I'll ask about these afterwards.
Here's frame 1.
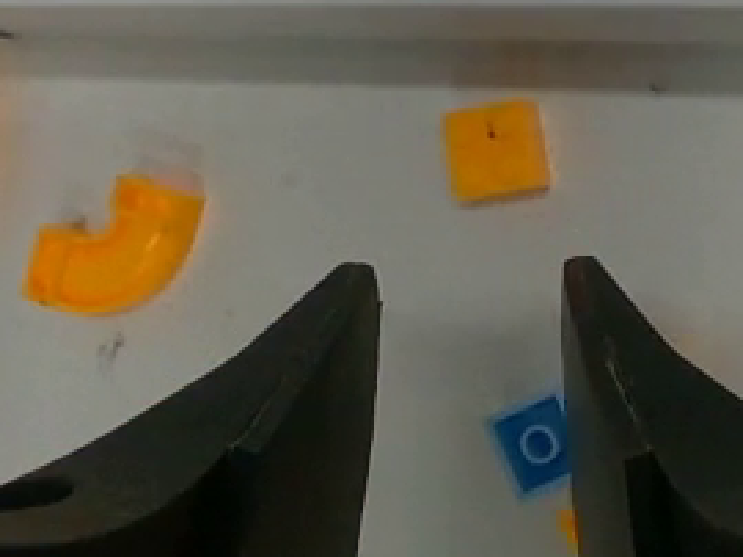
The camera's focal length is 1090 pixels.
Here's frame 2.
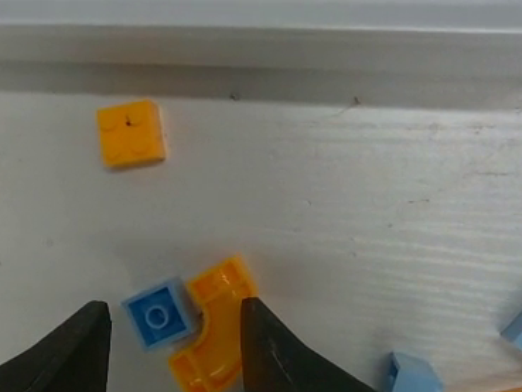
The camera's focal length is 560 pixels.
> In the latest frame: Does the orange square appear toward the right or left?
left
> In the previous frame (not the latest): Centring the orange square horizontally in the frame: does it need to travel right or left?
left
